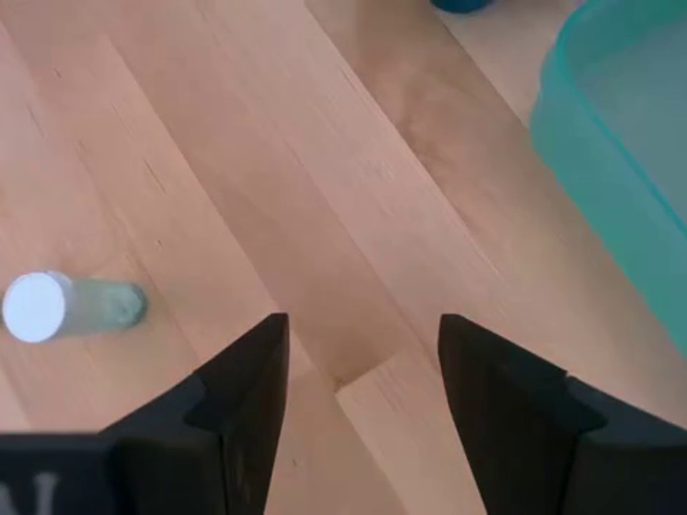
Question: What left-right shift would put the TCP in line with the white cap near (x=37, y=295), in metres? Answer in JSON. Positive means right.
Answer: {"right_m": -0.115}

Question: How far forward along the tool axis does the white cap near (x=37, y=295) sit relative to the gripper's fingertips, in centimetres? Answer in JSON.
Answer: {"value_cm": 5.4}

